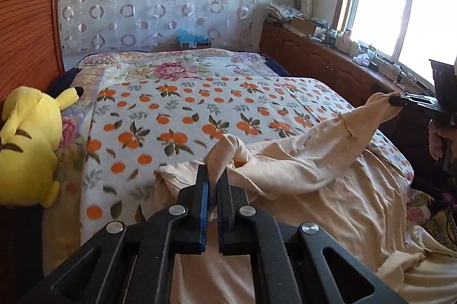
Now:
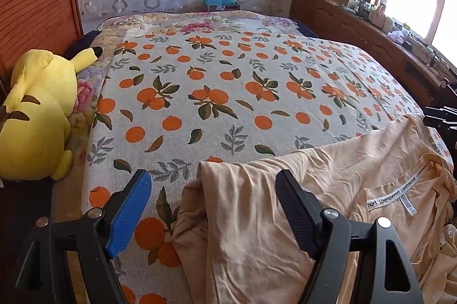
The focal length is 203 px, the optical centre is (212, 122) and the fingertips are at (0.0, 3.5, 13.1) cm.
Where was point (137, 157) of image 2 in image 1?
[120, 184]
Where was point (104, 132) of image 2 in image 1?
[95, 165]
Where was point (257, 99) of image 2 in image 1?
[210, 138]
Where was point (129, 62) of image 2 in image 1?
[110, 109]
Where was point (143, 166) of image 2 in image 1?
[125, 191]
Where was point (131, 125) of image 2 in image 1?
[114, 161]
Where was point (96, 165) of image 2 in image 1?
[90, 190]
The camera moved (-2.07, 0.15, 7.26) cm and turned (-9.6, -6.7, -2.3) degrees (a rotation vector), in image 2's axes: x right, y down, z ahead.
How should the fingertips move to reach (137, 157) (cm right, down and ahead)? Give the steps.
Same point in image 1: (120, 184)
Lens distortion: too large to triangulate
Depth by eye ≈ 17.7 cm
Right of the camera ≈ -6.9 cm
Down from the camera ≈ 3.2 cm
Offset = (right, down, depth) - fingertips = (-6.9, 3.2, 17.7) - (0.0, 3.5, 13.1) = (-6.9, -0.3, 4.6) cm
Between the fingers? no
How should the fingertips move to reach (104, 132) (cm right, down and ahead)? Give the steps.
Same point in image 1: (95, 165)
Lens distortion: too large to triangulate
Depth by eye ≈ 19.1 cm
Right of the camera ≈ -11.3 cm
Down from the camera ≈ 1.1 cm
Offset = (right, down, depth) - fingertips = (-11.3, 1.1, 19.1) - (0.0, 3.5, 13.1) = (-11.3, -2.4, 6.0) cm
Between the fingers? no
